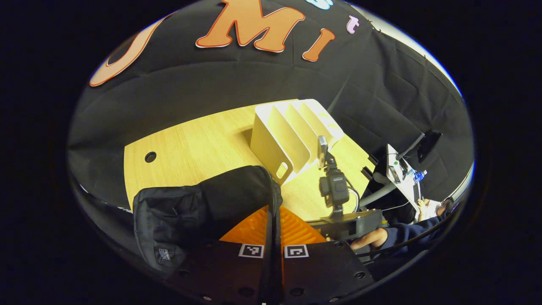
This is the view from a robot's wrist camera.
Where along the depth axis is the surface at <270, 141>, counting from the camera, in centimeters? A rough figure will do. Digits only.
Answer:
40
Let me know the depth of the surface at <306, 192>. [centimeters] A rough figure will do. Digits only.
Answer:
47
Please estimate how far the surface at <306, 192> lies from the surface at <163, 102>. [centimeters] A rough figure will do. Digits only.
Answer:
67
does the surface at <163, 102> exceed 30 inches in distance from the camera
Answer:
no
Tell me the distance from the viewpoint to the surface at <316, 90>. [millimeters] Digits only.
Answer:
847
